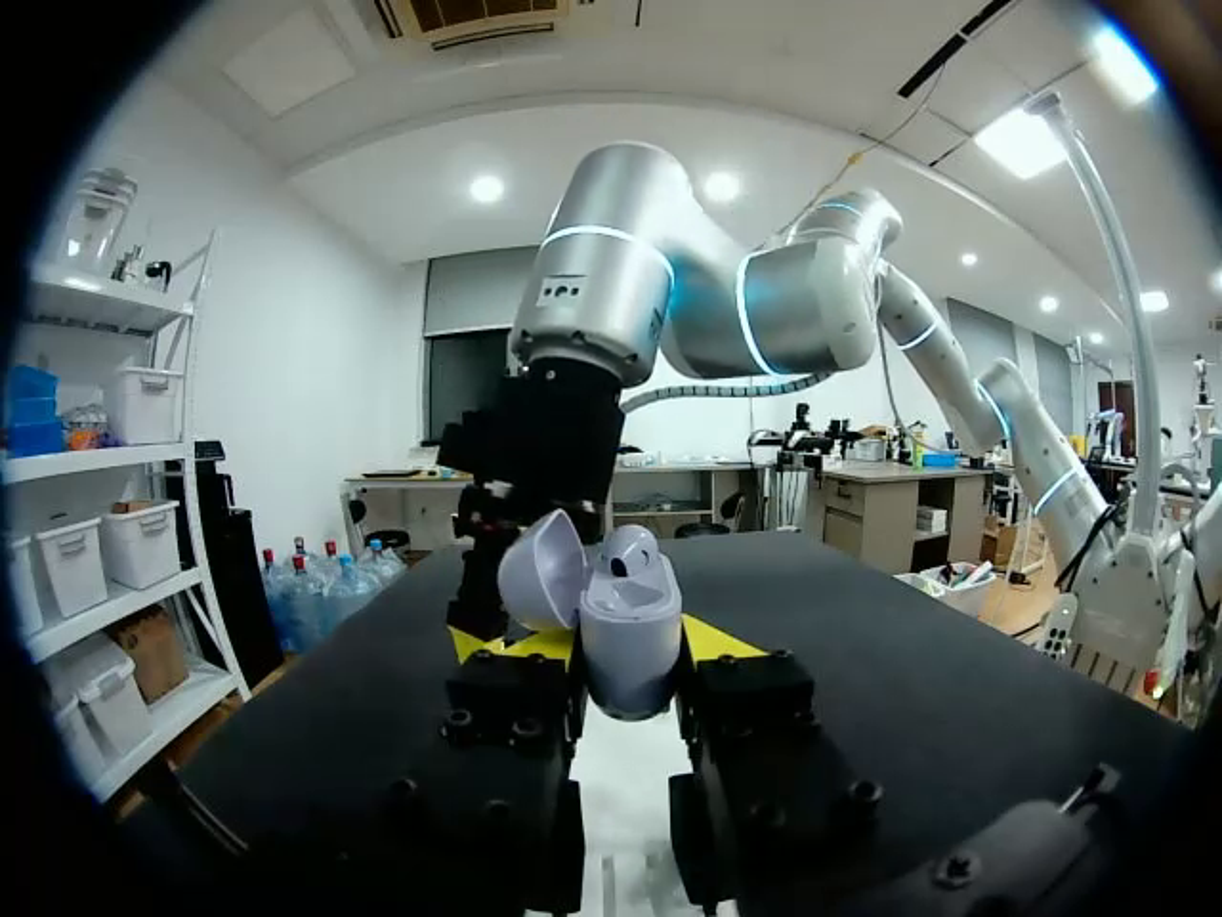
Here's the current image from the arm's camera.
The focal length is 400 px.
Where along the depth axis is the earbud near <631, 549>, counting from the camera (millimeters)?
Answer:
110
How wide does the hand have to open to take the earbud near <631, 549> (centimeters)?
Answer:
1.6
